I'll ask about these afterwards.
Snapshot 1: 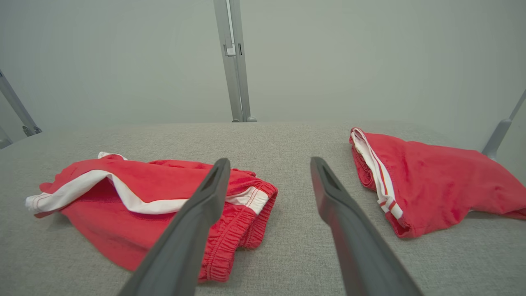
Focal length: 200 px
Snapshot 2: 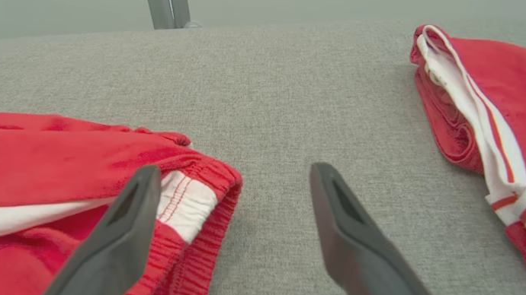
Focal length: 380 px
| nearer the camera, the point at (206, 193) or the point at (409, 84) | The point at (206, 193). |
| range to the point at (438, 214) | 20.1 cm. |
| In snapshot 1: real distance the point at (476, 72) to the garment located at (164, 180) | 92.0 cm. |
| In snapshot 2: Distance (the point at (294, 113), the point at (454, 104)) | 9.7 cm. |
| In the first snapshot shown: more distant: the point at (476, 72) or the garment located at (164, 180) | The point at (476, 72). |
